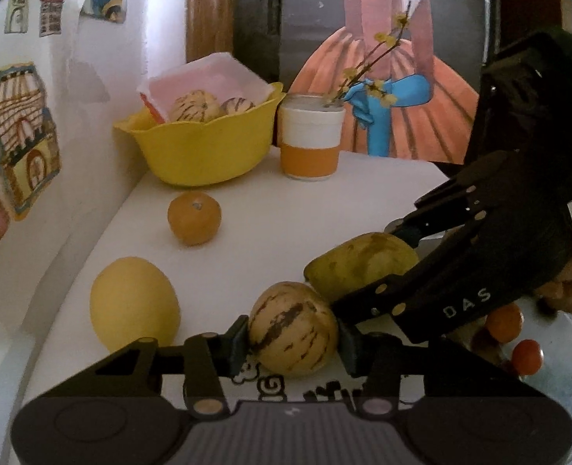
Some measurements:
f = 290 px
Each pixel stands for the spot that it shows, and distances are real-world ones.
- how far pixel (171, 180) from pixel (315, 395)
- Roughly 282 mm.
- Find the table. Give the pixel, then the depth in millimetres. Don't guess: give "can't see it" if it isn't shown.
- (274, 216), 288 mm
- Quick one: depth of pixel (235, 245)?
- Roughly 246 mm.
